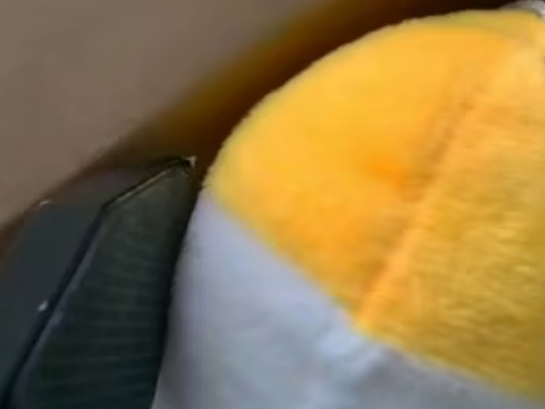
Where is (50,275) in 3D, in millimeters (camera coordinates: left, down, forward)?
(18, 6, 70)

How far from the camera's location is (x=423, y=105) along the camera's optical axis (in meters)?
0.083

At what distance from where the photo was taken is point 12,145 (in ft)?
0.303

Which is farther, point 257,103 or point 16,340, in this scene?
point 257,103

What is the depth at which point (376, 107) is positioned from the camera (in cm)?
8.4

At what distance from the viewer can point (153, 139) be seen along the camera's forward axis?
97 mm

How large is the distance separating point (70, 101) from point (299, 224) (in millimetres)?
32

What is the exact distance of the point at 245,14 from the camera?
0.096 metres

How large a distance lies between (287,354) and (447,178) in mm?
25

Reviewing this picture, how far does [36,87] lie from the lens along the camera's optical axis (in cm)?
9.3

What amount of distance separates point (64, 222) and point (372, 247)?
3.0 cm

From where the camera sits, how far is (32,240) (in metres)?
0.075

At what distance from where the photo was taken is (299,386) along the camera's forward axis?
80mm

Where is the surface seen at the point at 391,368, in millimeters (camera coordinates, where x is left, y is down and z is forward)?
(-12, 16, 77)

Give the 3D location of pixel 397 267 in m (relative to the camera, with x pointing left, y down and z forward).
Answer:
(-0.013, 0.006, 0.078)

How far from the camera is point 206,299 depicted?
88 mm

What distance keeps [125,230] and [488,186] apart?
37mm
